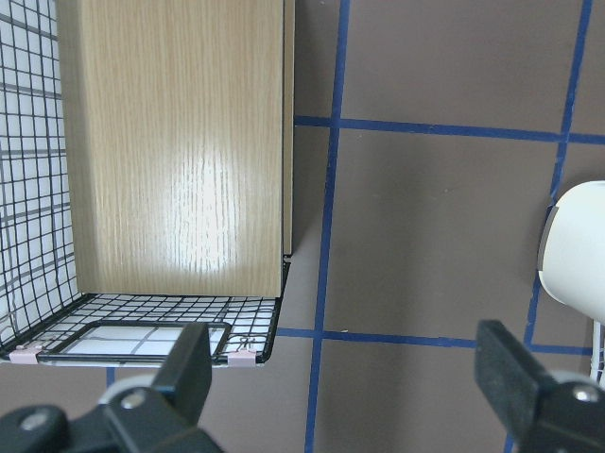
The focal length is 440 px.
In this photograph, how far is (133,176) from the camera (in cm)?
39.8

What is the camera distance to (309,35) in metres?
0.45

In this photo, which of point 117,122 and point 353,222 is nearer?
point 117,122

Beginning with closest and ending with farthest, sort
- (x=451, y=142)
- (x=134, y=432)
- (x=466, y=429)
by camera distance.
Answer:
(x=134, y=432)
(x=451, y=142)
(x=466, y=429)

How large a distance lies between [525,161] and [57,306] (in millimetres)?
500

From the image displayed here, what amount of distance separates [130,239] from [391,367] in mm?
315

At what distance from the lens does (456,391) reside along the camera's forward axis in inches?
19.75

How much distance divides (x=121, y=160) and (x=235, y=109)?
114 millimetres

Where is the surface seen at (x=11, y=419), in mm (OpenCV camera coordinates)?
(-64, 42, 95)

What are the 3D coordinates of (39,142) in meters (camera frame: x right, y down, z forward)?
(-0.245, -0.077, 0.399)

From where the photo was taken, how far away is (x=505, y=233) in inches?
18.87

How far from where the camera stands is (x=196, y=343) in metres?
0.13

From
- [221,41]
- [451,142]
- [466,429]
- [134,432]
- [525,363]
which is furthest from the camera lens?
[466,429]

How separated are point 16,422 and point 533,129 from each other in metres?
0.50

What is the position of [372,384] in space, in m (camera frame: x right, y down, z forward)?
(0.076, 0.183, 0.502)

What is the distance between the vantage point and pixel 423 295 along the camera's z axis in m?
0.49

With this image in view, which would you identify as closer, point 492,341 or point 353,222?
point 492,341

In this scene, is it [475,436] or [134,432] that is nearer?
[134,432]

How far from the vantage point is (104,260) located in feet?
1.35

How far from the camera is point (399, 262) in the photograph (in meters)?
0.48

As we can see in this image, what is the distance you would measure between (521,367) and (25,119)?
426 mm

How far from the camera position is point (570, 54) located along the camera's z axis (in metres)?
0.46

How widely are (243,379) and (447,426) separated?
243mm
